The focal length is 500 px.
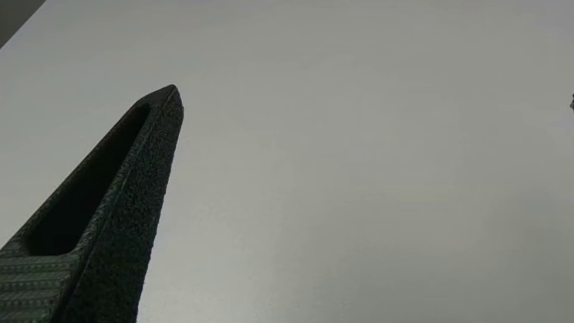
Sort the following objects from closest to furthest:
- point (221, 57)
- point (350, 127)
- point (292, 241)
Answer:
1. point (292, 241)
2. point (350, 127)
3. point (221, 57)

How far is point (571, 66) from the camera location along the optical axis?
0.32m

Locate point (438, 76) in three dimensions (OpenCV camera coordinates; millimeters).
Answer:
(103, -58, 326)

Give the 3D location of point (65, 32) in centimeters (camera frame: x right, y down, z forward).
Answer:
(-17.9, -10.6, 41.8)

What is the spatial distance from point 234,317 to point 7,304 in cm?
16.2

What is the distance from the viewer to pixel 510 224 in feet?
0.79

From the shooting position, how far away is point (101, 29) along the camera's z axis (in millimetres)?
414

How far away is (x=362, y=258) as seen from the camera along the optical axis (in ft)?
0.78

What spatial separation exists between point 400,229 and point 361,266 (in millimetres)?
28

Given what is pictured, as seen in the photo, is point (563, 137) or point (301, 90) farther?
point (301, 90)

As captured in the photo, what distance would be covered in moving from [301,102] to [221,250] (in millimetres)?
115

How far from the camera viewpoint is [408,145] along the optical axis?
0.28 m

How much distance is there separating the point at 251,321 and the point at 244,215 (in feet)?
0.19

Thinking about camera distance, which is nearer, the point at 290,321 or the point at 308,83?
the point at 290,321

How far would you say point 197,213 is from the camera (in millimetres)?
271

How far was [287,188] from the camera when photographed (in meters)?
0.27

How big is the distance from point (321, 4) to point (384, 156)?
18.3 cm

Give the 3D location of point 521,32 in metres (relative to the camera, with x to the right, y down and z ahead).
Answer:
(0.177, -0.097, 0.352)

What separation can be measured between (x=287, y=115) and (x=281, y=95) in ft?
0.07

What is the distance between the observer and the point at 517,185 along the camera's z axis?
0.839 feet

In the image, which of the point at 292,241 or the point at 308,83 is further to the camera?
the point at 308,83

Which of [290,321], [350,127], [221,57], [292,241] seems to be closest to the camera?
[290,321]

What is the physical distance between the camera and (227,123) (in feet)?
1.04
